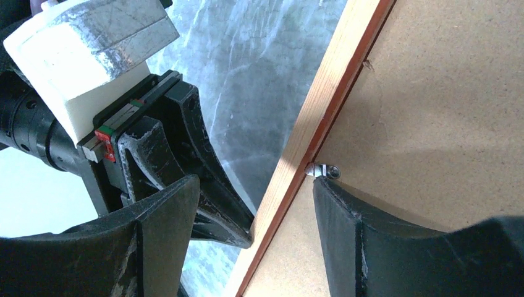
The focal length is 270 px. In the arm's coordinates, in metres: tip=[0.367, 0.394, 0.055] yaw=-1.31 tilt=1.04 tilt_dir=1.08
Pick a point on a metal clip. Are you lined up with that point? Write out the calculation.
Metal clip: at (317, 170)
Going straight down, the gripper lands at: (283, 173)
Gap right in the picture ~ 0.019 m
Gap up in the picture ~ 0.005 m
Picture right, in the arm's axes = (cos(yaw), sin(yaw)) = (cos(-1.31), sin(-1.31)) = (0.258, -0.966)
Picture up, in the arm's axes = (-sin(yaw), cos(yaw)) = (0.966, 0.258)
Move = gap right * picture right + gap up * picture up = 0.019 * (0.258, -0.966) + 0.005 * (0.966, 0.258) = (0.010, -0.017) m
Target = tip + move = (0.367, 0.394) + (0.010, -0.017) = (0.377, 0.377) m
Distance to move = sqrt(0.010**2 + (-0.017)**2) = 0.01972 m
Lined up (within 0.02 m)? 0.01972 < 0.02, so yes
